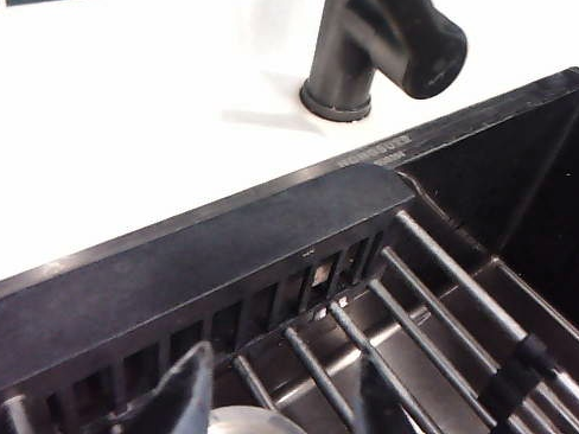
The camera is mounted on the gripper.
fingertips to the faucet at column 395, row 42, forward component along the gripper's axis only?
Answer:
191 millimetres
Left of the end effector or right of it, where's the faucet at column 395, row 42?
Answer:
right
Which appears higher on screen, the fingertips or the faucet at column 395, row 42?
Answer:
the faucet at column 395, row 42
